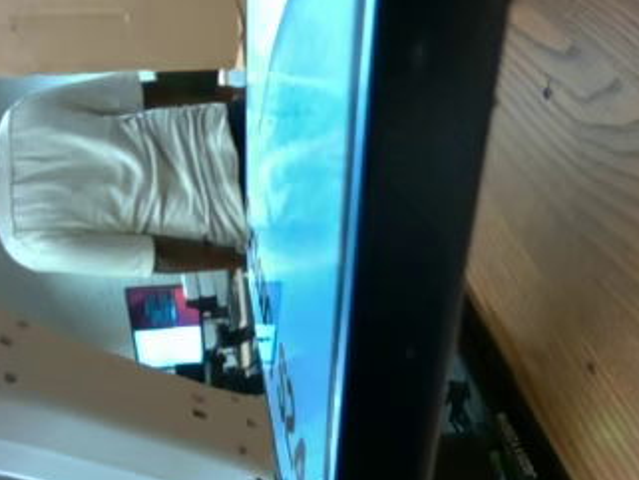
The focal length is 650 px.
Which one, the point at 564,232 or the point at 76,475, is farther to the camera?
the point at 564,232

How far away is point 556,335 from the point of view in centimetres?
36.3

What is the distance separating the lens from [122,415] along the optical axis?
10.94 inches

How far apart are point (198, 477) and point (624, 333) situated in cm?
21.2

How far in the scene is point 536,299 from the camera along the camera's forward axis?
1.254ft

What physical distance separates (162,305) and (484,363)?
3.37 metres

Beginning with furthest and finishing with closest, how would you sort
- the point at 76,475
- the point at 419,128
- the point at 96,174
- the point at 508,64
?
the point at 96,174
the point at 508,64
the point at 76,475
the point at 419,128

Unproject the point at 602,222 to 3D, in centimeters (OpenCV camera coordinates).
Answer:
(13.8, -0.8, 31.4)

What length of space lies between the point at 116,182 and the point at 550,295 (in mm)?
1328

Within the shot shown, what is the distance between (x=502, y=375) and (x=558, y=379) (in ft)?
0.21

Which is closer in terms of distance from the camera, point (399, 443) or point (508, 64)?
point (399, 443)

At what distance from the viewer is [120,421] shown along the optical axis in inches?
10.85

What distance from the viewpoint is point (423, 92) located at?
0.04m

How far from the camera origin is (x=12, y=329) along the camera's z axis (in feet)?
0.90

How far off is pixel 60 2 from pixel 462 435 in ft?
2.10

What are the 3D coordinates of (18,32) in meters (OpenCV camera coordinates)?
(-0.340, -0.233, 0.745)

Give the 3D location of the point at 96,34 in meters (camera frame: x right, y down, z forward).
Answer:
(-0.257, -0.235, 0.759)

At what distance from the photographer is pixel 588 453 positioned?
34.0 cm

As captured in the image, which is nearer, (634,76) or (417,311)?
(417,311)

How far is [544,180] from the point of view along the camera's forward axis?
36.4 centimetres

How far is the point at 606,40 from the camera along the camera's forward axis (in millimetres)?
301

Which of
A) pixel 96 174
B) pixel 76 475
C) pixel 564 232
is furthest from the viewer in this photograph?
pixel 96 174

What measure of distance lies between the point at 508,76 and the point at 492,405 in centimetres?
20.3
